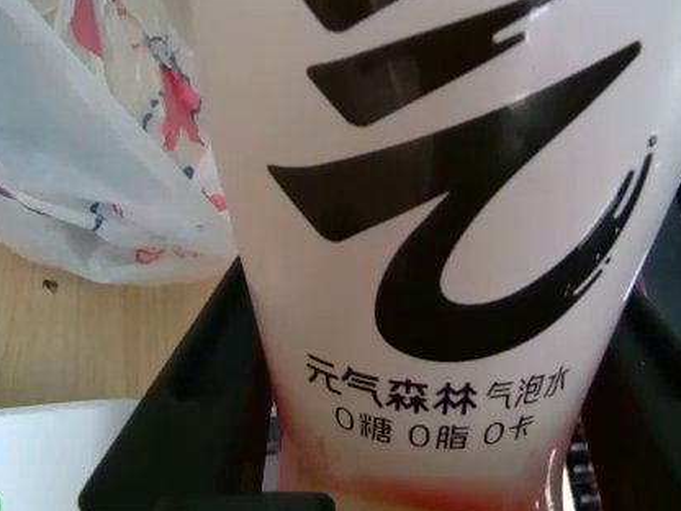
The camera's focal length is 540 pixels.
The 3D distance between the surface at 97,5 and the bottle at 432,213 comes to 0.229 meters.
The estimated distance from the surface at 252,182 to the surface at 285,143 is 0.008 meters.
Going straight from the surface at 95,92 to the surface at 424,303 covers 0.133 meters.
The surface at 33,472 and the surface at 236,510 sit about 0.072 meters from each other.
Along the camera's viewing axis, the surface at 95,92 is 0.159 meters out.
